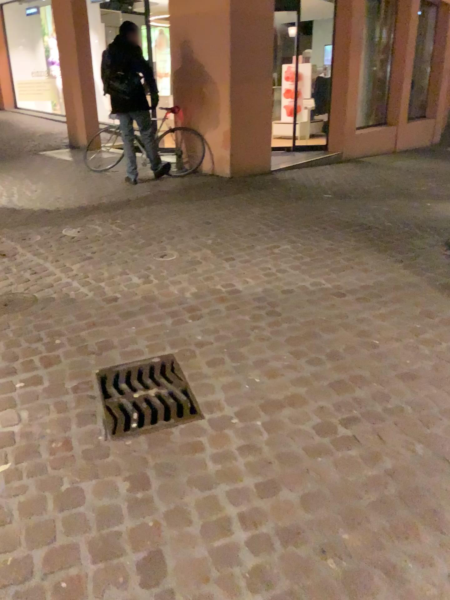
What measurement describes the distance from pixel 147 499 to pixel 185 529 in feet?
0.59

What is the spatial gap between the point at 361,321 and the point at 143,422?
4.45 ft

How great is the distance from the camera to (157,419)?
6.64 ft

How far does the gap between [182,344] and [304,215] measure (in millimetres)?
2492

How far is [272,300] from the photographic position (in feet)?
9.86

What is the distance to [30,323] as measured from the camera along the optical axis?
2.72 m

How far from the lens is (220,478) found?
5.62ft

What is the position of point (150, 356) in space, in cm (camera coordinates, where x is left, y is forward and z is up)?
(37, 246, -31)

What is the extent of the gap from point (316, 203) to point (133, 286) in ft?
8.13

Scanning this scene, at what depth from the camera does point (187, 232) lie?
422 cm

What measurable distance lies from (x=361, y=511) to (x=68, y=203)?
4236 mm

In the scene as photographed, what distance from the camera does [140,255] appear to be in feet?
12.1

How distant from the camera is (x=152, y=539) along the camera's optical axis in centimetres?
150

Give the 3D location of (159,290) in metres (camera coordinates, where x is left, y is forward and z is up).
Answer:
(0.41, 3.14, 0.02)

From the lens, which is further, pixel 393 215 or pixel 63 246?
pixel 393 215

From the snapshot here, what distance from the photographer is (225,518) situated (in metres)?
1.56

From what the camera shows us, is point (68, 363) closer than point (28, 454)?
No

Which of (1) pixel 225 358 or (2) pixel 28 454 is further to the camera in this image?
(1) pixel 225 358

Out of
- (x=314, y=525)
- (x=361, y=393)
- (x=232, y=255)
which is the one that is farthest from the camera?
(x=232, y=255)

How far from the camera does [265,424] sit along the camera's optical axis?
1.97 meters

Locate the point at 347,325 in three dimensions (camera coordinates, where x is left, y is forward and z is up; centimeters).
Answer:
(-67, 270, -18)

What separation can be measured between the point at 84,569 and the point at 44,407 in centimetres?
82

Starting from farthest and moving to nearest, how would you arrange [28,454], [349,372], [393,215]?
1. [393,215]
2. [349,372]
3. [28,454]
